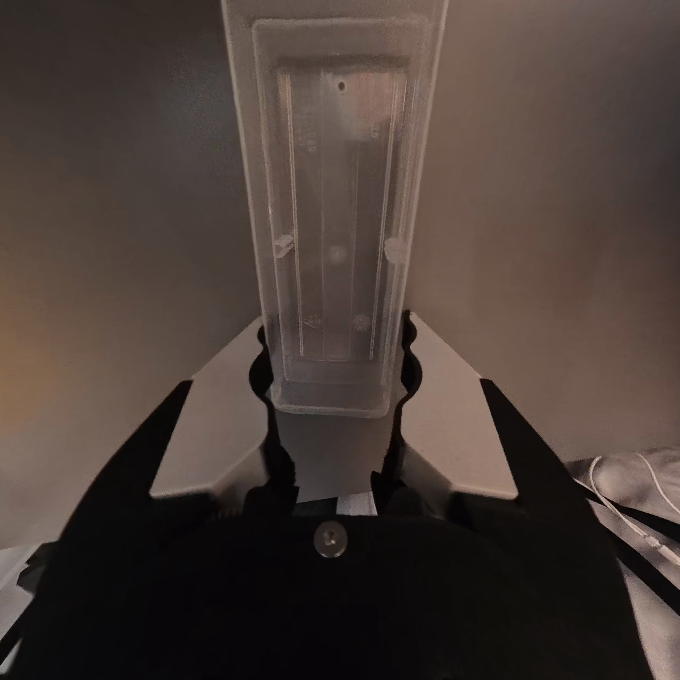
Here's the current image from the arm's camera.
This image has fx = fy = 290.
- How far into the scene is the grey worktop at (110, 220), counting from the camera? In centimeters, please.
- Maybe 13.7 cm.
- What's the as-the-crow-flies distance from point (395, 310) to the grey worktop at (110, 220)? In centimeters, please.
- Straight line: 14.3 cm.
- So how far away from us is point (198, 286) in this picture? In centimeters, please.
- Roughly 15.1 cm.
- Depth of point (613, 15) from the viewer? In centimeters, please.
- Approximately 9.4 cm.
